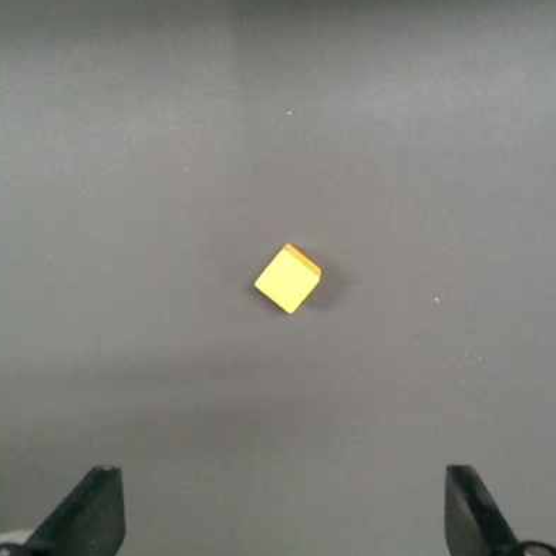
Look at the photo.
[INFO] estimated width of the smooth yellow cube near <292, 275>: 5 cm
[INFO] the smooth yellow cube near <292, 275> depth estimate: 57 cm
